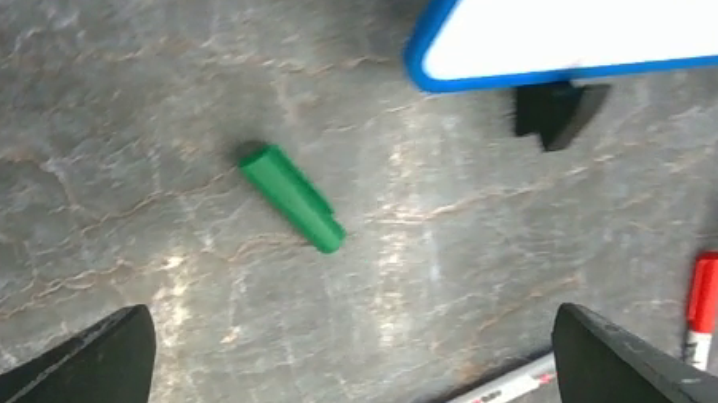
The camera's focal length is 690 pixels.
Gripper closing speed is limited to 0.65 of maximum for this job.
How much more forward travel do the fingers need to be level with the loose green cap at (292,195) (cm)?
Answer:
6.1 centimeters
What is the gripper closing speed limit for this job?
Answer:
0.65 of maximum
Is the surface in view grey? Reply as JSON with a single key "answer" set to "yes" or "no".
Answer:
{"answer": "yes"}
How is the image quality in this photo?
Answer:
The image is slightly soft, with some bright reflections on the surface.
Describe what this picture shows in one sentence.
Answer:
A wrist or gripper camera looks down at a grey marbled surface with several colored items on it, and two dark gripper fingers show at the bottom corners.
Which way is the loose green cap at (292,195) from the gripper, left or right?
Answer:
left
